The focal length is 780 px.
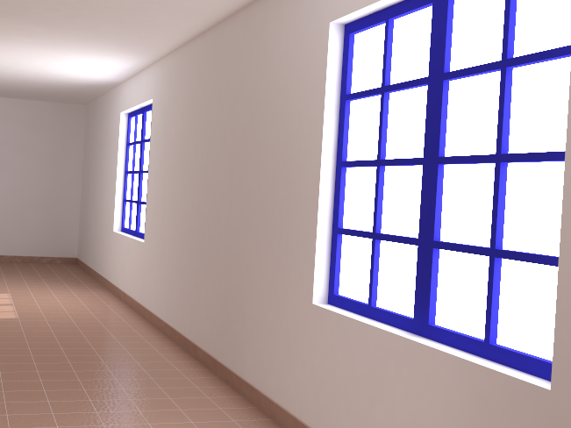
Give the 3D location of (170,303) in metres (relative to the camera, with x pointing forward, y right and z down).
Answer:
(6.59, -0.98, 0.77)

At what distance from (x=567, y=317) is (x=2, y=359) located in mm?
4092

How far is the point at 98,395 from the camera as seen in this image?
4.56 m

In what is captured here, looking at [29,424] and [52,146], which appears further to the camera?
[52,146]

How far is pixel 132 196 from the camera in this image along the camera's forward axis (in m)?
8.87

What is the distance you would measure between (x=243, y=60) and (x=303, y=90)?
1068 millimetres

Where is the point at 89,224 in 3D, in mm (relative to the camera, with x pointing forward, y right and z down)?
(11063, -2838, 147)

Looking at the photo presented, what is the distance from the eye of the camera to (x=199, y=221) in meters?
5.91

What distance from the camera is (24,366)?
514 cm

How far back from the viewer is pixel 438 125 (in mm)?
3182

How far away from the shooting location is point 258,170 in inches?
189

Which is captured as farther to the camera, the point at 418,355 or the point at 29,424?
the point at 29,424

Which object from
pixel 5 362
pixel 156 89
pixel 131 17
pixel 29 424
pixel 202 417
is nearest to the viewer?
pixel 29 424

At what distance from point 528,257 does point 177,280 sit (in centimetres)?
414

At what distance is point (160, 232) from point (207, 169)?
1446 mm

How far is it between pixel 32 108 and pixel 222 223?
289 inches

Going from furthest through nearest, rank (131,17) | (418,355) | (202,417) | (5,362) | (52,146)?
(52,146) > (131,17) > (5,362) > (202,417) > (418,355)

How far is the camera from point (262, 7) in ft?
16.0

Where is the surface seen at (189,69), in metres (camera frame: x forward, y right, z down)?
(6.42, -0.81, -1.20)

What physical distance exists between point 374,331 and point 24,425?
186 cm

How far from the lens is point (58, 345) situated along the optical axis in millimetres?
5856

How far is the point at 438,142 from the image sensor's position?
3177mm
